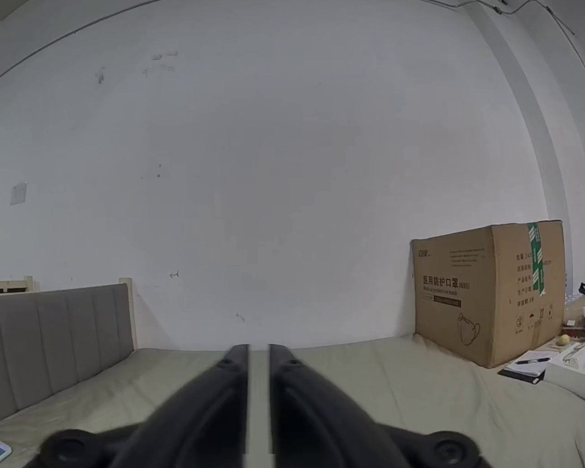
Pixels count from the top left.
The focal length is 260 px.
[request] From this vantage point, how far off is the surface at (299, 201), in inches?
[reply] 52
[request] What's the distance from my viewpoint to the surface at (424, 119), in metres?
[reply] 1.44
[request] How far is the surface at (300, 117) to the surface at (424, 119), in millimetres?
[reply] 811
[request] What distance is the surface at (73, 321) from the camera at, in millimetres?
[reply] 686
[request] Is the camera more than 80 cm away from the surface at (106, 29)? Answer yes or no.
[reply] yes
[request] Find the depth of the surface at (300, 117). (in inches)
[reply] 54
